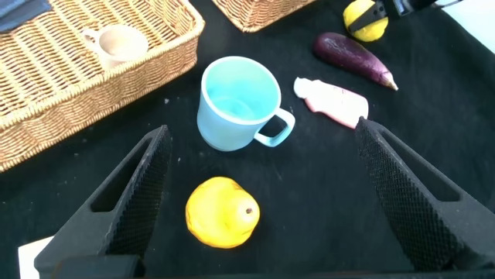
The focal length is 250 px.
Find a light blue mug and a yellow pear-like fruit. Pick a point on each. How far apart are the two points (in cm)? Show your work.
Light blue mug: at (241, 97), depth ≈ 31.1 cm
Yellow pear-like fruit: at (222, 208), depth ≈ 22.3 cm
Difference across the image ≈ 11.5 cm
Depth difference = 31.1 − 22.3 = 8.8 cm
Total distance = √(difference across the image² + depth difference²) = √(11.5² + 8.8²) = 14.5 cm
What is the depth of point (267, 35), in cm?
42.1
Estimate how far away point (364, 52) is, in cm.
41.8
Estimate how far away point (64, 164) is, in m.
0.260
